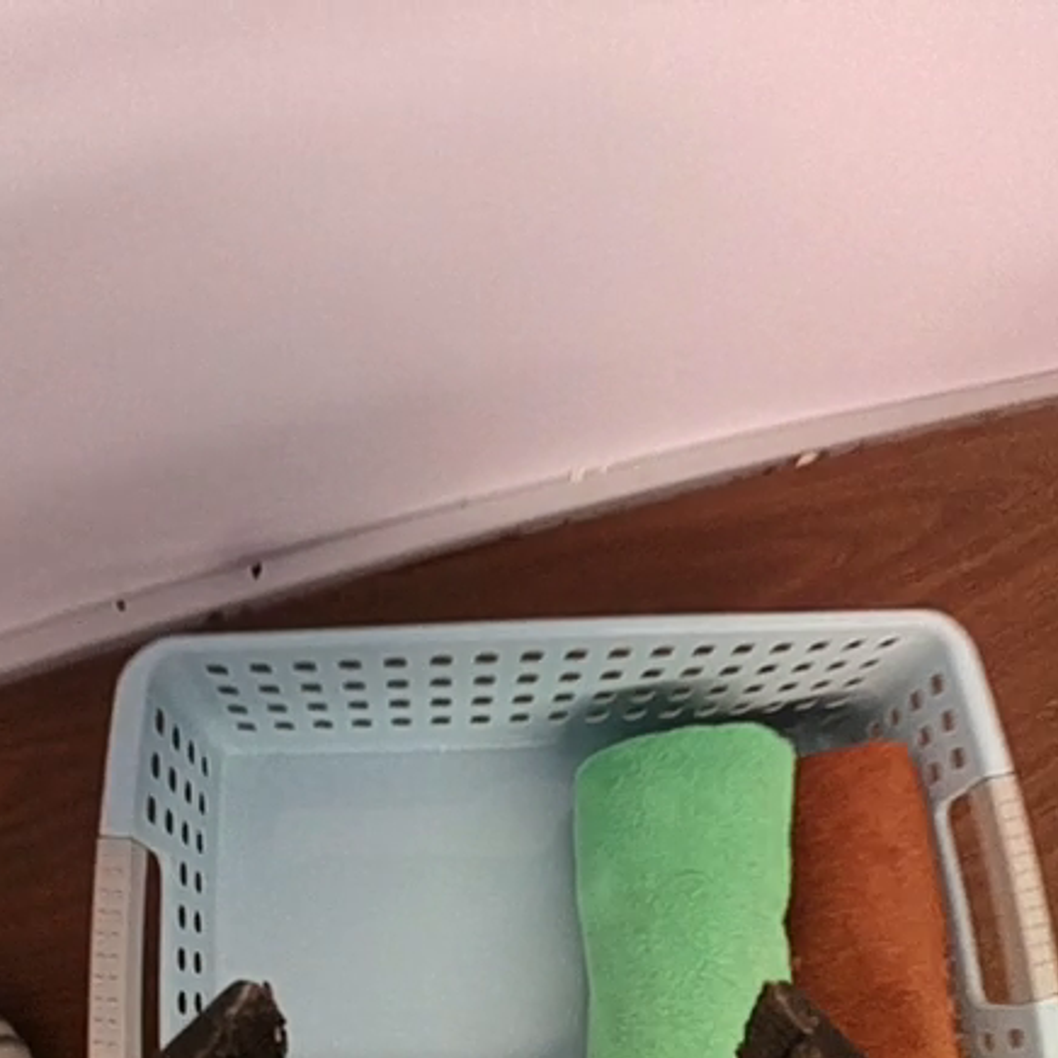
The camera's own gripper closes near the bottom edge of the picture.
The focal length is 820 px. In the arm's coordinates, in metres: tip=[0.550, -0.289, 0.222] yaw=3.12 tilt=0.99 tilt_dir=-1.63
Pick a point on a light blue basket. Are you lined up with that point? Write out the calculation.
Light blue basket: at (530, 644)
Spot straight below the gripper: (479, 1055)
Offset right in the image ≈ 0.013 m
Offset up in the image ≈ 0.128 m
Image right, in the arm's axes = (cos(yaw), sin(yaw)) = (cos(3.12), sin(3.12)) = (-1.000, 0.022)
Image up, in the arm's axes = (-sin(yaw), cos(yaw)) = (-0.022, -1.000)
Move = offset right · image right + offset up · image up = 0.013 · (-1.000, 0.022) + 0.128 · (-0.022, -1.000) = (-0.016, -0.128) m
Goal = tip + move = (0.550, -0.289) + (-0.016, -0.128) = (0.534, -0.417) m
Distance to move = √((-0.016)² + (-0.128)²) = 0.129 m
Lined up (within 0.02 m)? 0.129 ≥ 0.02, so no
